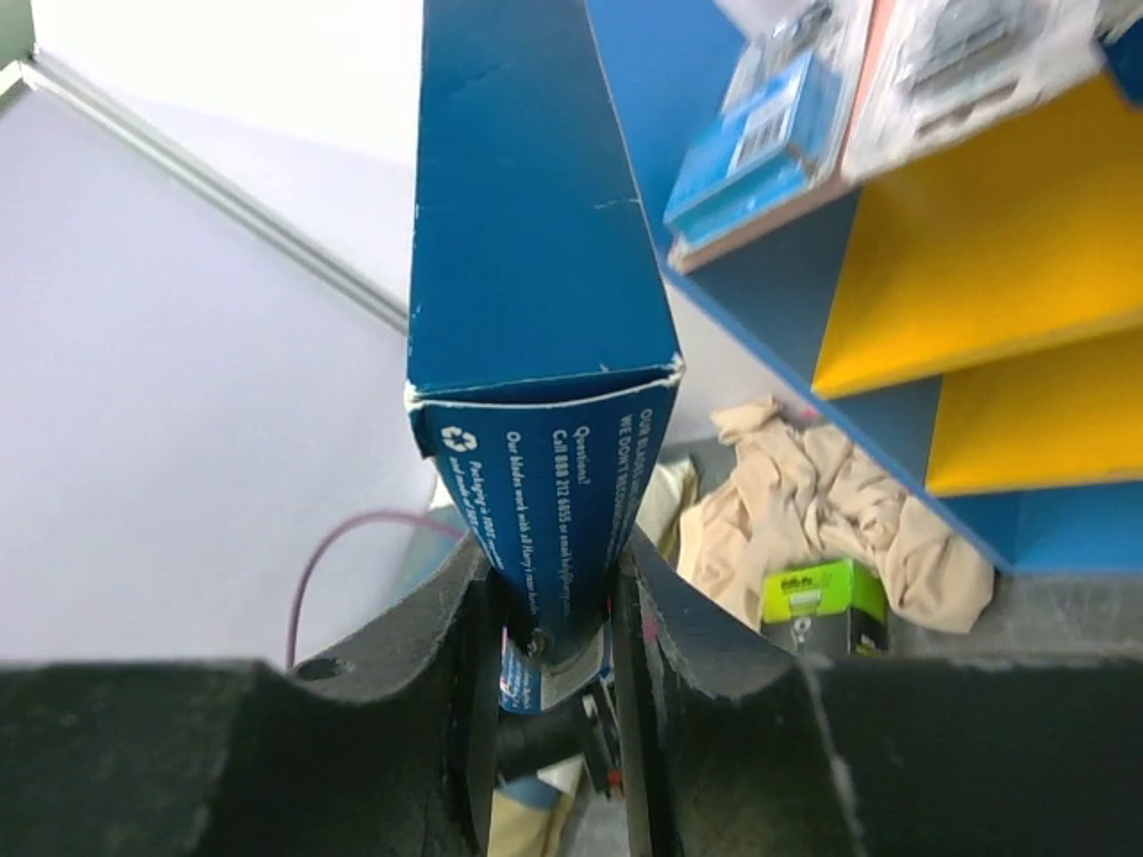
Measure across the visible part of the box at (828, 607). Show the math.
Actual size: about 11.1 cm
Edges: (761, 607), (886, 607)
Apparent size = 886 - 761 = 125 px
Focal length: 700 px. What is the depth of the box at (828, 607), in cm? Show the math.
Depth = focal length * actual size / apparent size = 700 * 11.1 / 125 = 62.2 cm
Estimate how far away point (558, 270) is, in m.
0.087
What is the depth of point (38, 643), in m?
0.747
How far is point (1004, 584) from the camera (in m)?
0.557
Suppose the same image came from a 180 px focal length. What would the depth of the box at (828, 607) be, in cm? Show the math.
Depth = focal length * actual size / apparent size = 180 * 11.1 / 125 = 16.0 cm
